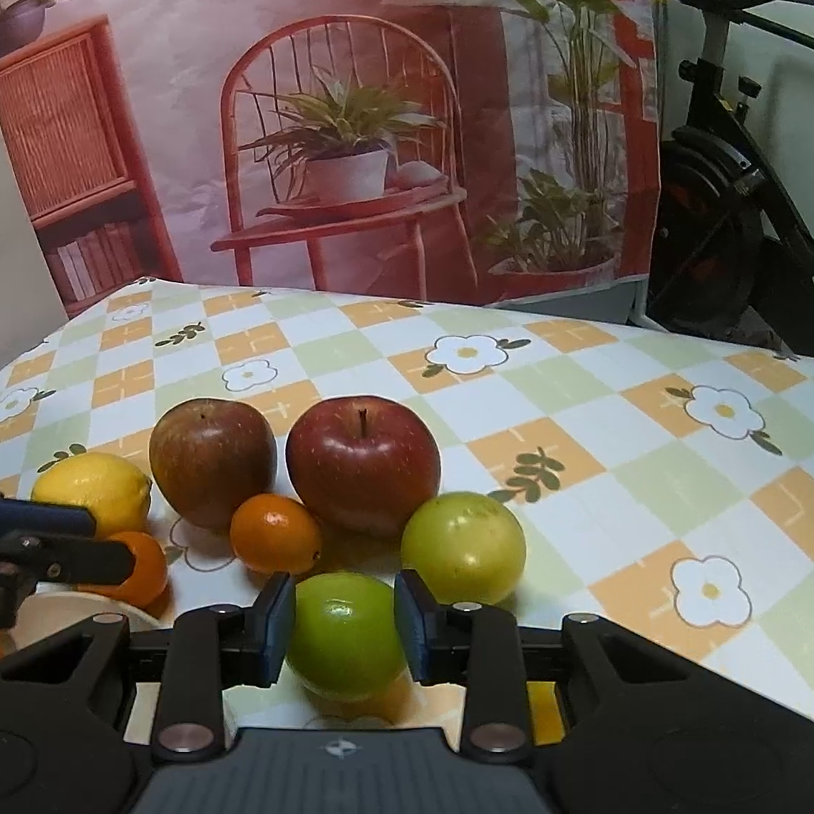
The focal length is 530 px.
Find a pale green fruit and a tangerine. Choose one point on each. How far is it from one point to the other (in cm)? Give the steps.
Pale green fruit: pixel (464, 547), depth: about 18.4 cm
Tangerine: pixel (275, 533), depth: about 21.8 cm
Offset in the image plane: about 7.1 cm
Depth offset = 21.8 - 18.4 = 3.4 cm
Straight-line distance = sqrt(offset in the image plane^2 + depth offset^2) = sqrt(7.1^2 + 3.4^2) = 7.9 cm
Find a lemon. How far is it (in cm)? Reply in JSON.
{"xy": [93, 487], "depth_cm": 23.3}
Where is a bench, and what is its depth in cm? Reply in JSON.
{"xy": [666, 426], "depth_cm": 26.7}
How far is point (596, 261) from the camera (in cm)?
102.3
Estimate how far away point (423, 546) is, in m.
0.193
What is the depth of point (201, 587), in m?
0.238
